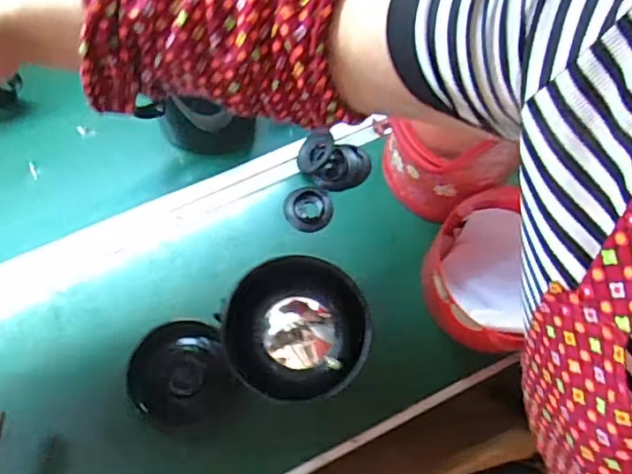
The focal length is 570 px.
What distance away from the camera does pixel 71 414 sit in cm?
64.0

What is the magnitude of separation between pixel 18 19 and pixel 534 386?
1.382ft

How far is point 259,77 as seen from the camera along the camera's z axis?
0.40 metres

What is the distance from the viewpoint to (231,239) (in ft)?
2.45

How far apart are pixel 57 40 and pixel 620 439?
435 millimetres

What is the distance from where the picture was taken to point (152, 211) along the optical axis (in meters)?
0.73

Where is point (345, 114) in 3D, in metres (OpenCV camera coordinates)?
(0.022, -0.088, 0.414)

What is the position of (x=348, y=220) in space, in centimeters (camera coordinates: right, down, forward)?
(4.3, -2.2, 75.7)

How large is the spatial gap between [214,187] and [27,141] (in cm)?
25.3

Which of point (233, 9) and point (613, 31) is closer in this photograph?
point (613, 31)

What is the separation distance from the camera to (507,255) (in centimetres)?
70.5

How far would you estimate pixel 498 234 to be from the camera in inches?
28.28

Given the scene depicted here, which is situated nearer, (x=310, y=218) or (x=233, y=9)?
(x=233, y=9)

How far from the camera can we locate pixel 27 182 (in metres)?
0.75

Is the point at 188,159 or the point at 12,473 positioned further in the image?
the point at 188,159

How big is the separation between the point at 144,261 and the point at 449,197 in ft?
1.25

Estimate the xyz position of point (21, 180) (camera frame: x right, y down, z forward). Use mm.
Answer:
(-385, -74, 749)

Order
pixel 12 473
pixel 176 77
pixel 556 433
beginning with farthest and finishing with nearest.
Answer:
1. pixel 12 473
2. pixel 176 77
3. pixel 556 433

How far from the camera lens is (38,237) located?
75.2 centimetres

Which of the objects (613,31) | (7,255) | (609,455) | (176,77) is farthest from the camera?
(7,255)

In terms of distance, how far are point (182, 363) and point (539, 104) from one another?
50.8 centimetres

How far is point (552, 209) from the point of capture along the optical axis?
0.974ft

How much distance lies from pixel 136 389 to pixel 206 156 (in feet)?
1.05
